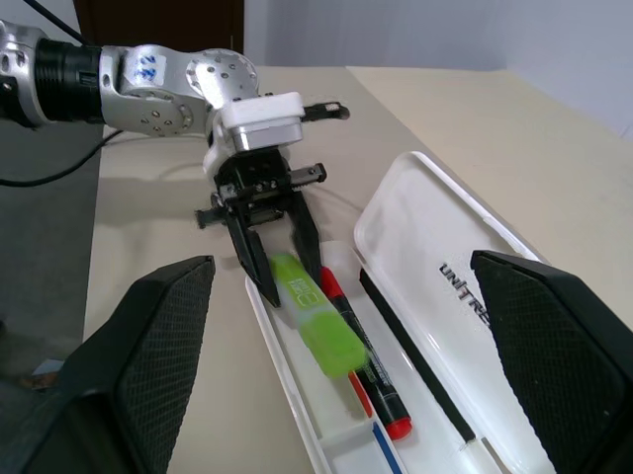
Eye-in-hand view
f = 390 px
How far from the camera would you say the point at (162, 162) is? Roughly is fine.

about 380 mm

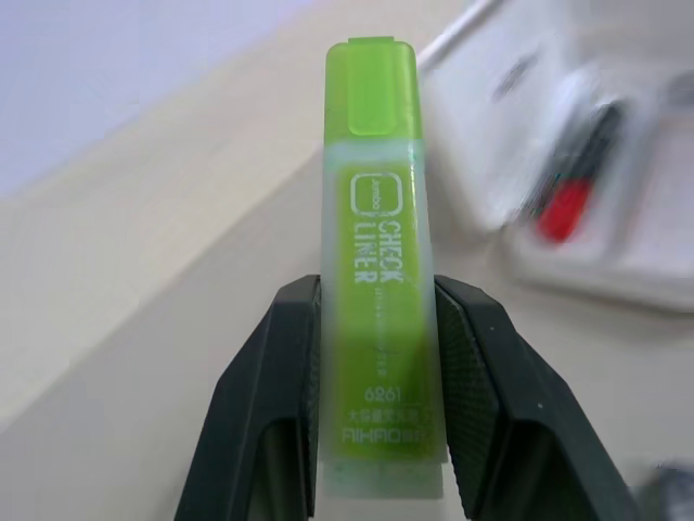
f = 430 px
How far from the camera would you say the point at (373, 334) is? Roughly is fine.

about 81 mm

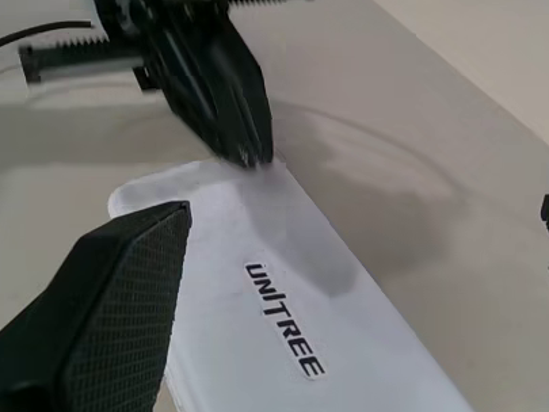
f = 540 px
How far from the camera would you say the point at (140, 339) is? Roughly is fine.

about 80 mm

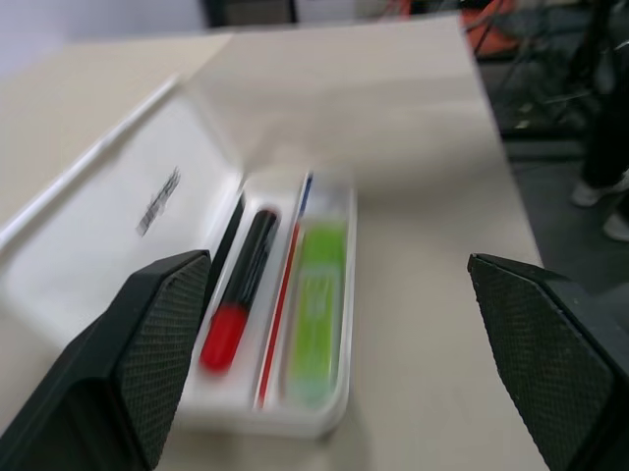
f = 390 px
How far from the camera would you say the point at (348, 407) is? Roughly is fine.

about 180 mm

